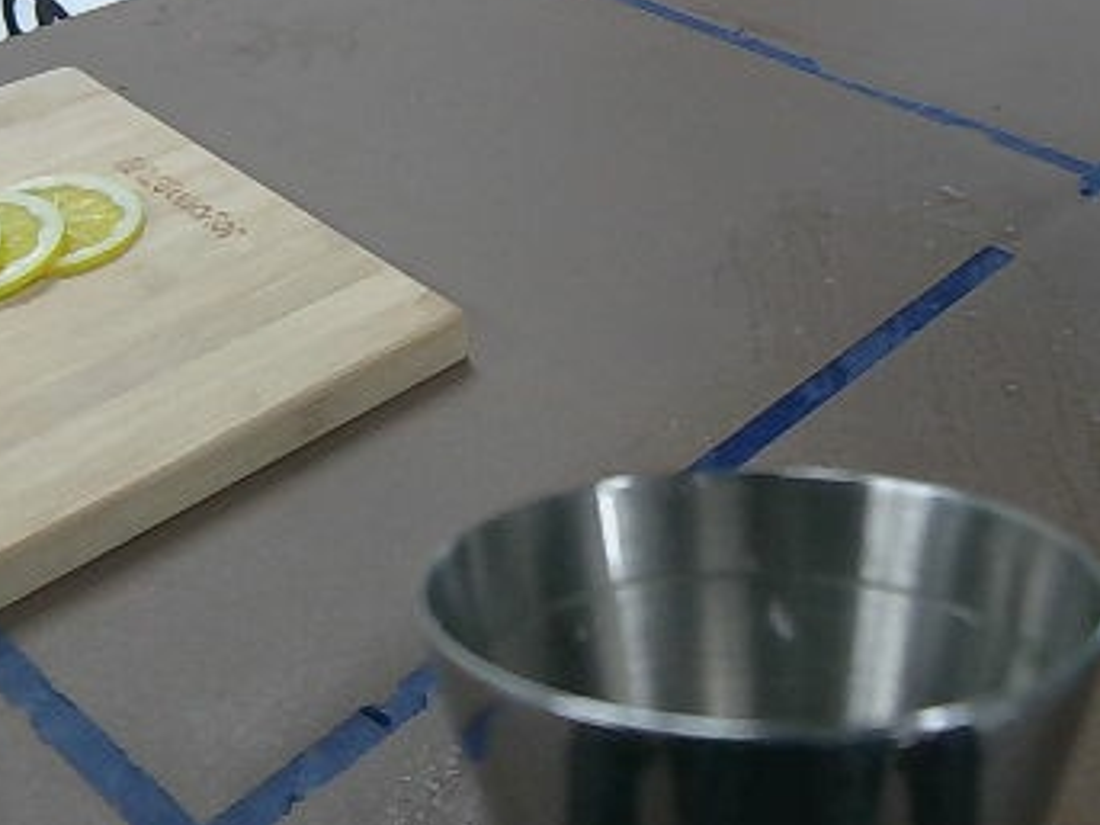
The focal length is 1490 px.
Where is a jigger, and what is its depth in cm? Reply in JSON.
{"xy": [675, 643], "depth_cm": 14.2}
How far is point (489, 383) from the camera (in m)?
0.442
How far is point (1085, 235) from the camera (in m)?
0.517
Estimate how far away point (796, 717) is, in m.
0.142
